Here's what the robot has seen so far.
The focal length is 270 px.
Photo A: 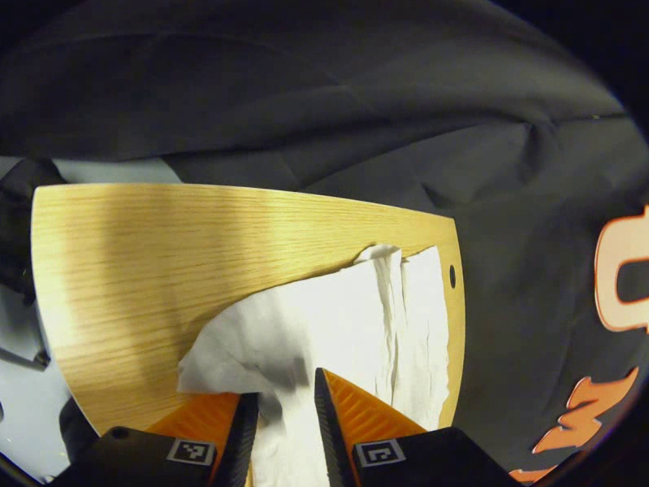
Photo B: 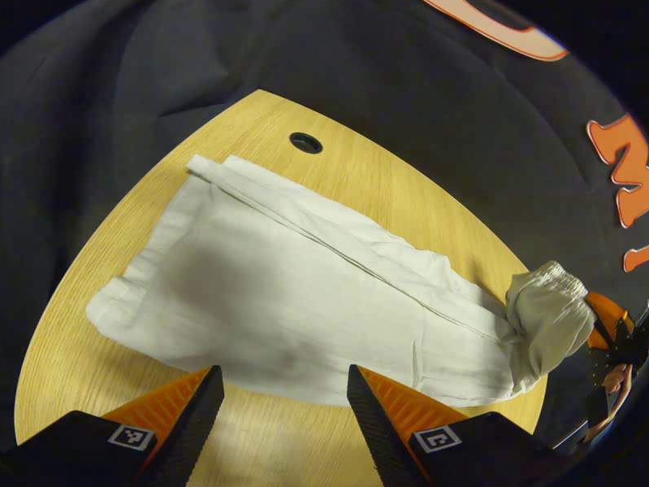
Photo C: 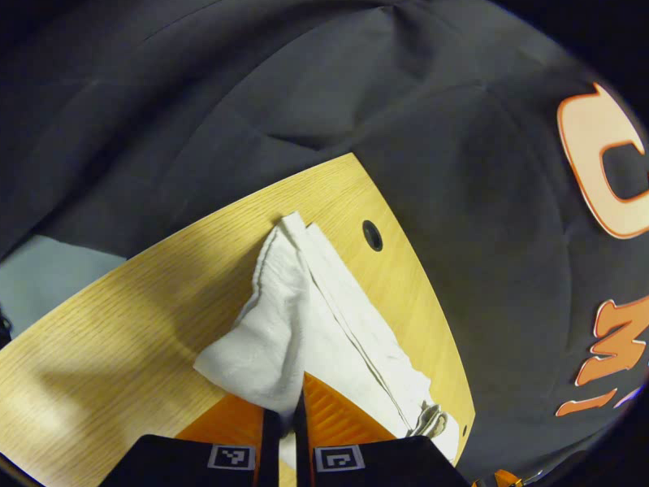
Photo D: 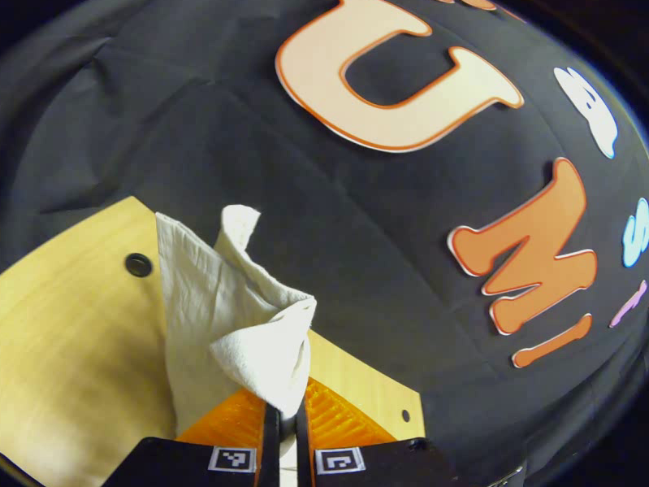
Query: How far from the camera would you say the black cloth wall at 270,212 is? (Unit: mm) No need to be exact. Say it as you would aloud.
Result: Four hundred fifty-one millimetres
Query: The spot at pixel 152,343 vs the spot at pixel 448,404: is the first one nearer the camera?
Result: Yes
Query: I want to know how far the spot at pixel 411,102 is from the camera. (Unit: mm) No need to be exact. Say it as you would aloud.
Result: Three hundred twelve millimetres
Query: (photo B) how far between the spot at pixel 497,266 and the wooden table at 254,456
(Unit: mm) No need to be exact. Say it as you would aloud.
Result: Six hundred four millimetres
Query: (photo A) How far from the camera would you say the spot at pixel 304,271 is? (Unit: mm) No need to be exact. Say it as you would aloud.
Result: One hundred seventy-two millimetres
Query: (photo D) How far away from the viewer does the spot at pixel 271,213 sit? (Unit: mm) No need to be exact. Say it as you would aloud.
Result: Four hundred fifty-two millimetres
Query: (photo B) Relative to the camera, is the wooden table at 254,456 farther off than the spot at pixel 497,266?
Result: No
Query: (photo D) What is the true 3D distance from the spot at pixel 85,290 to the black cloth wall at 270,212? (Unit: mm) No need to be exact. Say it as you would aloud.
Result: Three hundred fifty-one millimetres
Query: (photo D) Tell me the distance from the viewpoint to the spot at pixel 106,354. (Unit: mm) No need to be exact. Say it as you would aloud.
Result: Two hundred twenty-nine millimetres
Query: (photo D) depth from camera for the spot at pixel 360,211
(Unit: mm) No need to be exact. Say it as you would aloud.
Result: Four hundred twenty-two millimetres
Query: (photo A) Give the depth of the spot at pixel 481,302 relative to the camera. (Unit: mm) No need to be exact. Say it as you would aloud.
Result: Six hundred eighteen millimetres
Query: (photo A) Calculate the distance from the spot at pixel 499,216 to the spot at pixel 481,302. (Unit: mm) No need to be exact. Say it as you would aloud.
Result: Two hundred sixty-seven millimetres
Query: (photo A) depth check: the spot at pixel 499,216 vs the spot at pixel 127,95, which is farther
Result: The spot at pixel 499,216
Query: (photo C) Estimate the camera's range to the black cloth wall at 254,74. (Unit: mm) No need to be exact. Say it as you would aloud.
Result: Two hundred eighty millimetres
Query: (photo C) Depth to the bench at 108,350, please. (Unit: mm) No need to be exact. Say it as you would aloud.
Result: Ninety-five millimetres
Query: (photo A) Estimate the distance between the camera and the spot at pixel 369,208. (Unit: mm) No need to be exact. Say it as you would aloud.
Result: Two hundred fifty-four millimetres
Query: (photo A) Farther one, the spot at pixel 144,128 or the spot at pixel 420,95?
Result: The spot at pixel 144,128
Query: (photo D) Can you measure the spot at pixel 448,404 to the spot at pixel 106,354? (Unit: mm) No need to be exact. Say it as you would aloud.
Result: Nine hundred ninety-one millimetres
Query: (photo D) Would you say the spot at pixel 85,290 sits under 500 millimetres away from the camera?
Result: Yes
